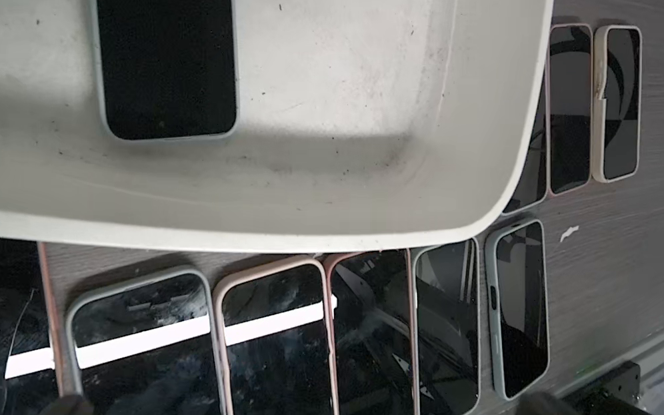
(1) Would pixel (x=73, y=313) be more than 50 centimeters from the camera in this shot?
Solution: no
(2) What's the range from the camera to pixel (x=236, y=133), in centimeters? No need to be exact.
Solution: Pixel (x=236, y=133) sits 25 centimeters from the camera.
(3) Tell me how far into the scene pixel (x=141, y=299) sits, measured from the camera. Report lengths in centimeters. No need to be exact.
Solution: The camera sees pixel (x=141, y=299) at a depth of 24 centimeters.
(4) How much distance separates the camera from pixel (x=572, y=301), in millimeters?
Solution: Along the camera's viewing axis, pixel (x=572, y=301) is 498 millimeters out.
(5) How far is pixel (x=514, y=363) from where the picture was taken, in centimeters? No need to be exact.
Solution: Looking through the camera, pixel (x=514, y=363) is about 44 centimeters away.
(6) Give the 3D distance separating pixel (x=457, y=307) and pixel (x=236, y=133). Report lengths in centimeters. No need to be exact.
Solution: From pixel (x=457, y=307) to pixel (x=236, y=133) it is 24 centimeters.
